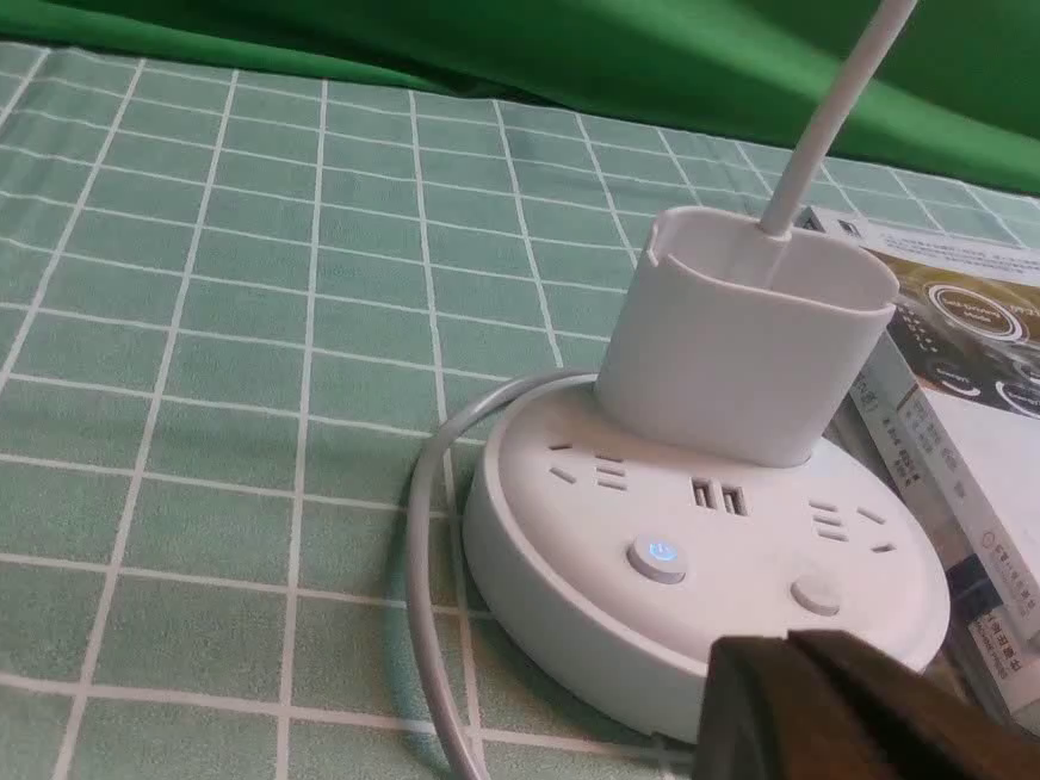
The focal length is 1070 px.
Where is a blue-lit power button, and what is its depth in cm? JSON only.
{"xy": [655, 556], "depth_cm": 28.4}
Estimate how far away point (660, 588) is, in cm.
27.9
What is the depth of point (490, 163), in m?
0.565
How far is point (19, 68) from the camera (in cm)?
55.8
